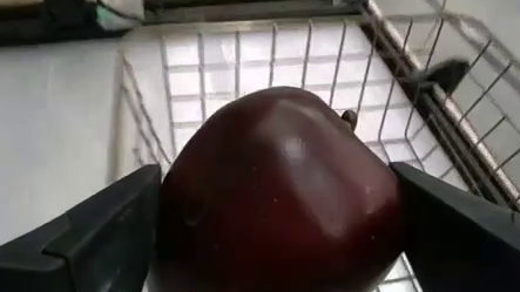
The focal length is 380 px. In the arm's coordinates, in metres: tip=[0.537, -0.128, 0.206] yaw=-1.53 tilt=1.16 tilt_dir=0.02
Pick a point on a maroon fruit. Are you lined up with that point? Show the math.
Maroon fruit: pixel (276, 202)
Where the gripper would land if lowered straight down: (275, 181)
Error right in the picture ≈ -0.003 m
Error up in the picture ≈ -0.018 m
Picture right, in the arm's axes = (cos(yaw), sin(yaw)) = (cos(-1.53), sin(-1.53)) = (0.041, -0.999)
Picture up, in the arm's axes = (-sin(yaw), cos(yaw)) = (0.999, 0.041)
Move = error right · picture right + error up · picture up = -0.003 · (0.041, -0.999) + (-0.018) · (0.999, 0.041) = (-0.018, 0.002) m
Target = tip + move = (0.537, -0.128) + (-0.018, 0.002) = (0.519, -0.126) m
Length of the move = √((-0.018)² + 0.002²) = 0.018 m
Lined up (within 0.02 m)? 0.018 < 0.02, so yes
